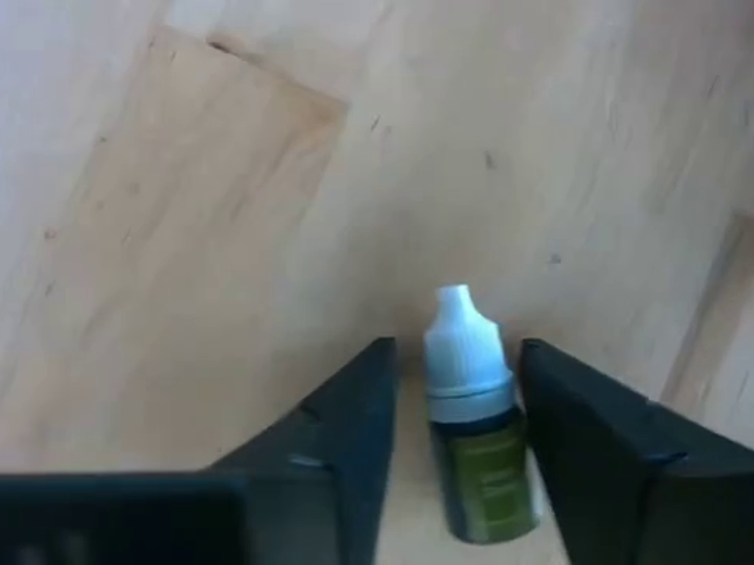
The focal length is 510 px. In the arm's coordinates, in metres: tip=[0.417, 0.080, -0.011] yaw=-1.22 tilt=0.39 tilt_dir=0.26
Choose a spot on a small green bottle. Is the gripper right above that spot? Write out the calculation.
Small green bottle: at (473, 416)
Going straight down, the gripper lands at: (469, 369)
Offset right in the picture ≈ -0.002 m
Offset up in the picture ≈ -0.006 m
Picture right, in the arm's axes = (cos(yaw), sin(yaw)) = (cos(-1.22), sin(-1.22)) = (0.344, -0.939)
Picture up, in the arm's axes = (-sin(yaw), cos(yaw)) = (0.939, 0.344)
Move = offset right · picture right + offset up · picture up = -0.002 · (0.344, -0.939) + (-0.006) · (0.939, 0.344) = (-0.006, 0.000) m
Target = tip + move = (0.417, 0.080) + (-0.006, 0.000) = (0.411, 0.080) m
Length of the move = √((-0.006)² + 0.000²) = 0.006 m
Lined up (within 0.02 m)? 0.006 < 0.02, so yes
